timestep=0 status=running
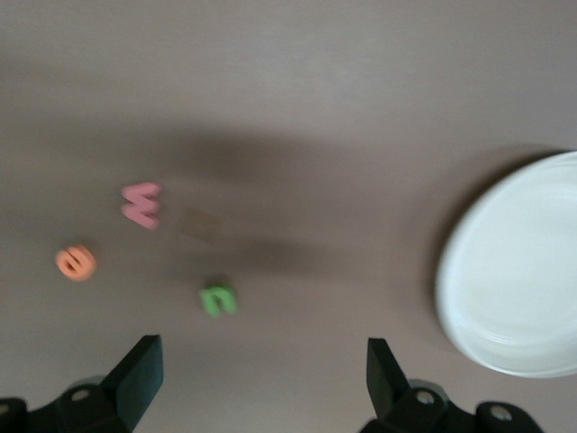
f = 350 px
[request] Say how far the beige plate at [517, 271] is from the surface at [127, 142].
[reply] ~33.1 centimeters
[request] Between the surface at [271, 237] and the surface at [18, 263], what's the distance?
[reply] ~20.7 centimeters
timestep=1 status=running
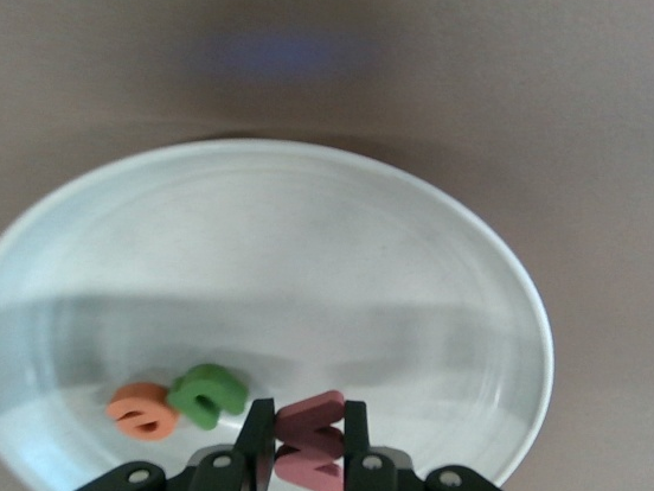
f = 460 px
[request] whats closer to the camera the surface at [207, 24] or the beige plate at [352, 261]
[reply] The surface at [207, 24]
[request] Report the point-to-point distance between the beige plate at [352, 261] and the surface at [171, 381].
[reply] ~8.8 centimeters
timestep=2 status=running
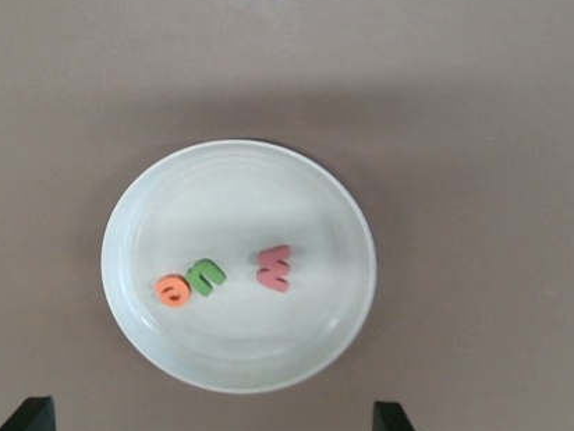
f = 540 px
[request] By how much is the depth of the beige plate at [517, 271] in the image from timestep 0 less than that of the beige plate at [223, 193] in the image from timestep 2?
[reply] 10.2 centimeters
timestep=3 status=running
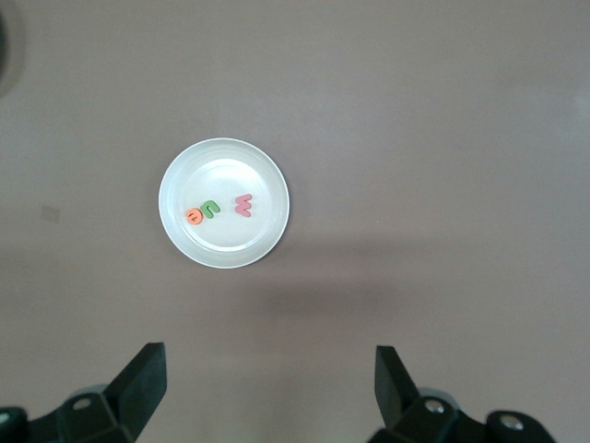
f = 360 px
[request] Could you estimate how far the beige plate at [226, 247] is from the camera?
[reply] ~57.1 centimeters
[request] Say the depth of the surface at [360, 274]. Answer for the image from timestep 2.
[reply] ~39.9 centimeters
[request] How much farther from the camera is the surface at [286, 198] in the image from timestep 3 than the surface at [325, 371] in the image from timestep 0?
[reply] 21.8 centimeters
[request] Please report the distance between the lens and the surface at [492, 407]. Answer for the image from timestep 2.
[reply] ~45.3 centimeters
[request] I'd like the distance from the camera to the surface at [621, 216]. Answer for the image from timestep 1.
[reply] ~15.2 centimeters
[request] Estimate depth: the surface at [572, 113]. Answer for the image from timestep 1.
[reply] ~13.7 centimeters
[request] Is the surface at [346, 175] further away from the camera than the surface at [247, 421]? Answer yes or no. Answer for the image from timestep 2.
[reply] No
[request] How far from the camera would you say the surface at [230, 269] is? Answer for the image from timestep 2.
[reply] ~41.3 centimeters
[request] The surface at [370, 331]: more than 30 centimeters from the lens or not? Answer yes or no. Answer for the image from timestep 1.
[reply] No
